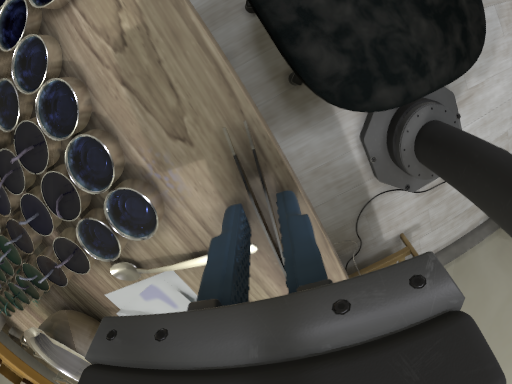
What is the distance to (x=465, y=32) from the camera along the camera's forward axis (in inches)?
12.34

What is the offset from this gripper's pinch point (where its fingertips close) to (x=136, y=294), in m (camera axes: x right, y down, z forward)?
(-0.110, 0.079, 0.045)

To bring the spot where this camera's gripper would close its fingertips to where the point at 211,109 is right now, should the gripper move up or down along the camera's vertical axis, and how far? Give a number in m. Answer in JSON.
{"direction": "up", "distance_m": 0.056}

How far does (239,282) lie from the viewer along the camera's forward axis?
10.4cm

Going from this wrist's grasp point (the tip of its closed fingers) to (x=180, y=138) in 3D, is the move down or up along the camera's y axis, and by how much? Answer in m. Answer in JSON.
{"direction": "up", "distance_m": 0.042}

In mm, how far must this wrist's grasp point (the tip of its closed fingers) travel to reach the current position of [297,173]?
819

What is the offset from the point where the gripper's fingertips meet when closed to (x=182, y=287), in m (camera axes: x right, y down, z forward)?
(-0.063, 0.065, 0.037)

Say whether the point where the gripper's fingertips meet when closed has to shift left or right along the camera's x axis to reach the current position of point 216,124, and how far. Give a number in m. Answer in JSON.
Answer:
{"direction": "left", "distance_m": 0.026}

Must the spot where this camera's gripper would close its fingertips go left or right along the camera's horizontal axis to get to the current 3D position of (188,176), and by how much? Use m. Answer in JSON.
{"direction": "left", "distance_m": 0.044}

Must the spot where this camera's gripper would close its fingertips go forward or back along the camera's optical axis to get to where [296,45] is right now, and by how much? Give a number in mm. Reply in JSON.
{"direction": "forward", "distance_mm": 205}

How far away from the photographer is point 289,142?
0.902m

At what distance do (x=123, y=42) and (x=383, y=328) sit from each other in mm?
164

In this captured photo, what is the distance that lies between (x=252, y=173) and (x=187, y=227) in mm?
58

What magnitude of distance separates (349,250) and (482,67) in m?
1.055

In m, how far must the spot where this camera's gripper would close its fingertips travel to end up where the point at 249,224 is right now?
0.012

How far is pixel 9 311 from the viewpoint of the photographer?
0.755ft

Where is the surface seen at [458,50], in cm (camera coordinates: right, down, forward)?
(38.7, -27.0, 33.3)

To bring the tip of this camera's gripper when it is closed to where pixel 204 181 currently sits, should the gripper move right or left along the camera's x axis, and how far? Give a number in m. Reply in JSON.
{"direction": "left", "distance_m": 0.035}

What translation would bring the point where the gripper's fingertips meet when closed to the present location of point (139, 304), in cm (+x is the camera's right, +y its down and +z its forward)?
(-11.1, 9.1, 5.0)

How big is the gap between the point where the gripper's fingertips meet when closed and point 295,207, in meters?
0.030
